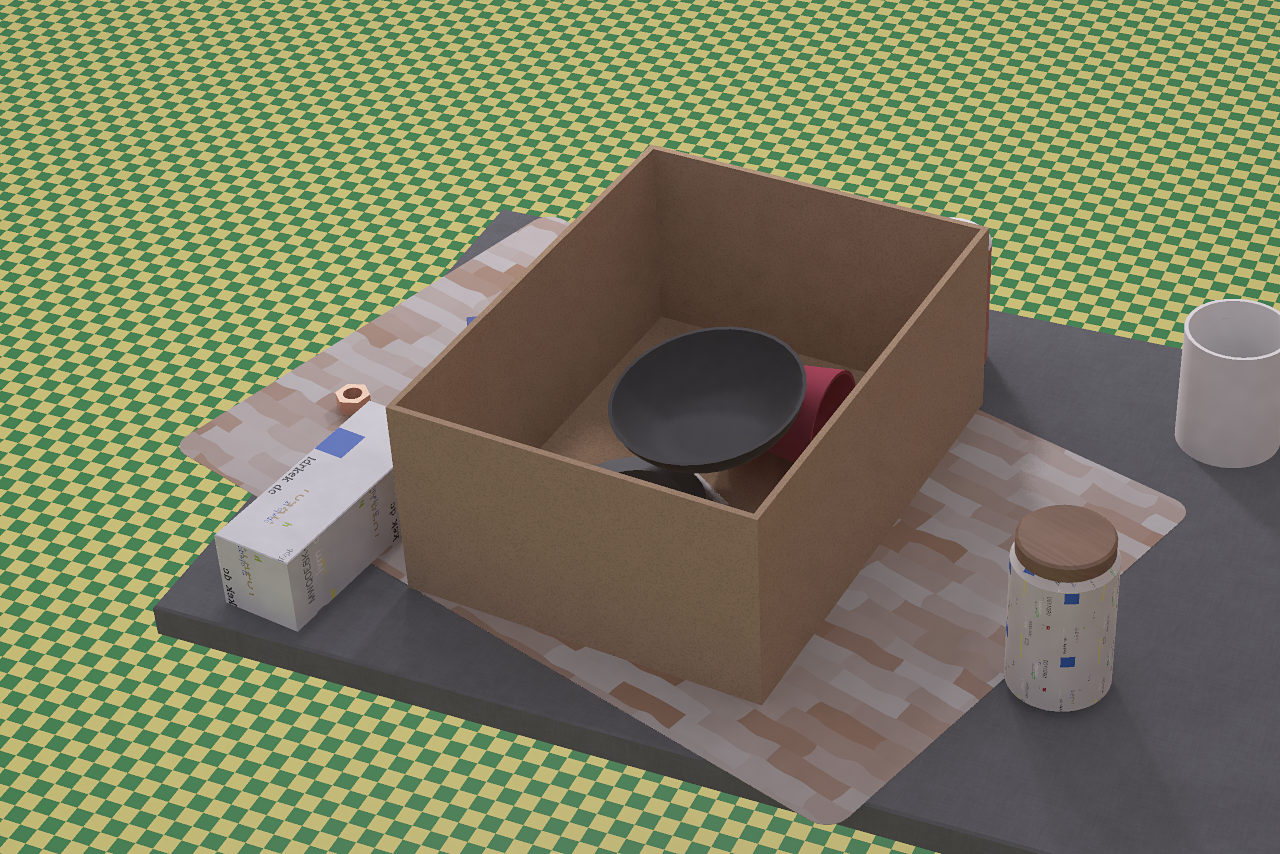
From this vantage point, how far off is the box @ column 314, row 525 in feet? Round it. 7 feet.
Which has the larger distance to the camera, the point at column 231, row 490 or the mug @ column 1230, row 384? The point at column 231, row 490.
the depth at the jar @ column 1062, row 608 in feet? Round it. 6 feet.
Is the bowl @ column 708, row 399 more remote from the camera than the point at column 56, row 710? No.
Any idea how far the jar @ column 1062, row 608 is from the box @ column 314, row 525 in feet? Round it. 2 feet.
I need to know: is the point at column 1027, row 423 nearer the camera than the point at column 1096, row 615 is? No.
